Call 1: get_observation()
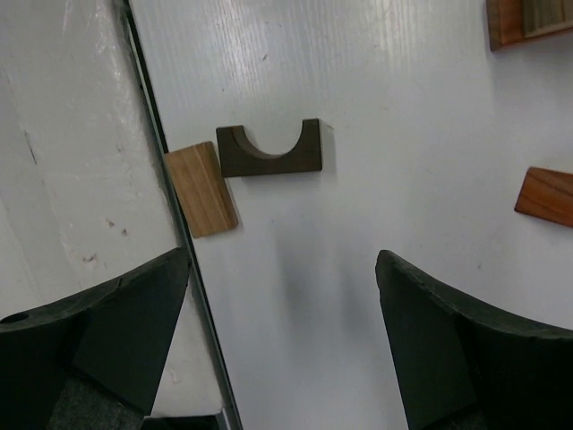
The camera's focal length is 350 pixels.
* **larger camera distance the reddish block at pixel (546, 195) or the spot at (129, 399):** reddish block at pixel (546, 195)
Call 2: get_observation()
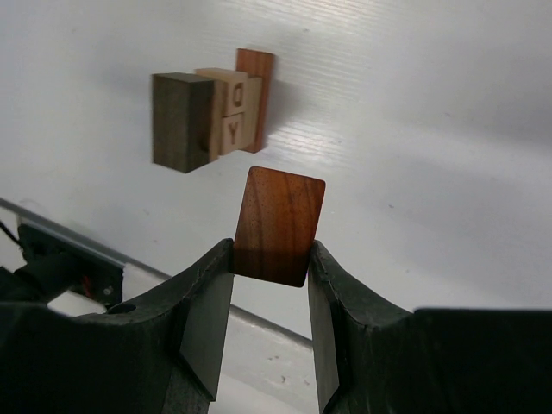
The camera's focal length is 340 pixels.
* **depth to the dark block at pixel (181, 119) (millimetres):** 213
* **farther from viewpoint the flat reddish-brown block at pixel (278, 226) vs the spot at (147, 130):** spot at (147, 130)
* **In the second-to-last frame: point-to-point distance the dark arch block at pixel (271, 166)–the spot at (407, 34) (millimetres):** 111
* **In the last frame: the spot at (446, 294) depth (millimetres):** 321
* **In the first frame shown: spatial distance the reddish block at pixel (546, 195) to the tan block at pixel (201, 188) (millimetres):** 213
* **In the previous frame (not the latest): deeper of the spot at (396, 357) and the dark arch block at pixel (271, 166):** dark arch block at pixel (271, 166)
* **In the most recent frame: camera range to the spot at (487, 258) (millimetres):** 294
